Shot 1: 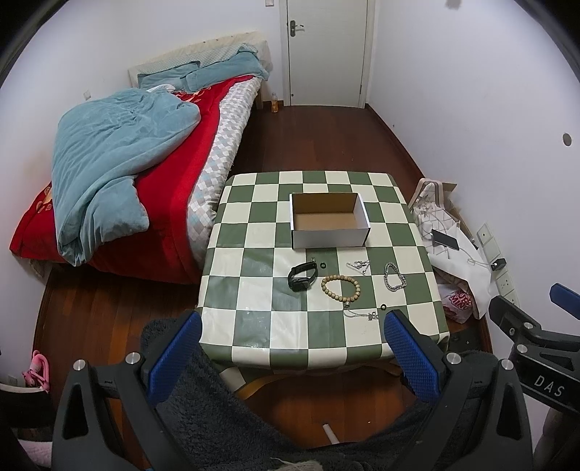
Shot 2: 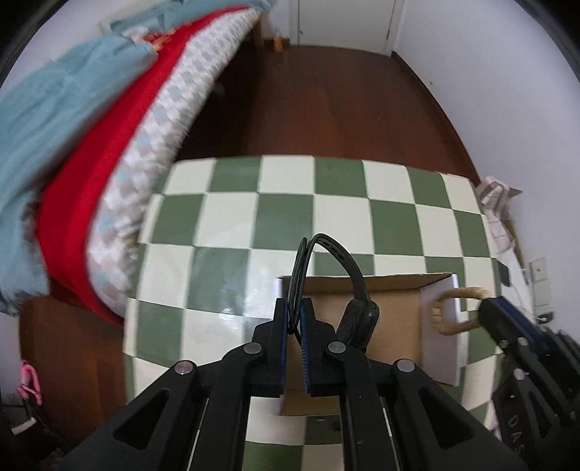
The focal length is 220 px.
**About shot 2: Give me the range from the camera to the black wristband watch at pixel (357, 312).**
11.0 centimetres

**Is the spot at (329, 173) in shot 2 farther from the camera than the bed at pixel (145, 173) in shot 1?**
No

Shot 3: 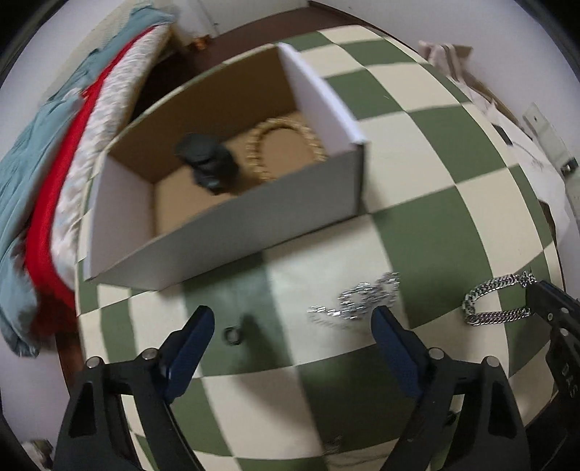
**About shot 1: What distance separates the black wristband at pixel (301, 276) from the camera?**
49.3 centimetres

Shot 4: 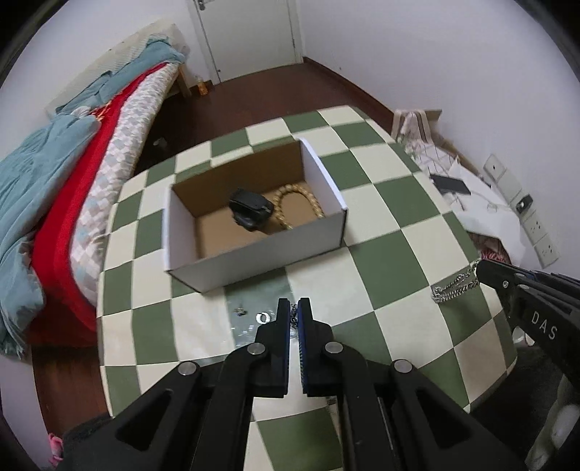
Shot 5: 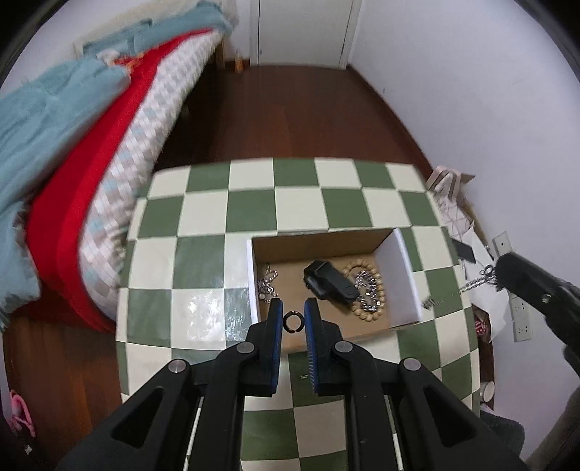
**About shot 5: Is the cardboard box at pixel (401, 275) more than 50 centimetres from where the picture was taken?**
No

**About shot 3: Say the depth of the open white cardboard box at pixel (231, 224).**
10.3 centimetres

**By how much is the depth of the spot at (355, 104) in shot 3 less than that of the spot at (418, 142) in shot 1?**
111.2 centimetres

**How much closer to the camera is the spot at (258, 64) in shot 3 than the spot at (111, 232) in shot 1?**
36.5 centimetres

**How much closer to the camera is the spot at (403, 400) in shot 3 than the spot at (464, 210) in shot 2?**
18.0 centimetres

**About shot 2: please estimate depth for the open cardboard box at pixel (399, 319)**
23.1 centimetres

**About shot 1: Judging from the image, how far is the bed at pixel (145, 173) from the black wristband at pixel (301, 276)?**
66.5 centimetres

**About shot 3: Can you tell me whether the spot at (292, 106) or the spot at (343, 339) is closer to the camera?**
The spot at (343, 339)

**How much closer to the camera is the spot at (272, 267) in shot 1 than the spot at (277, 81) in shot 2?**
59.5 centimetres

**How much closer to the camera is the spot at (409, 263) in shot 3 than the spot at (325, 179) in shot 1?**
55.9 centimetres

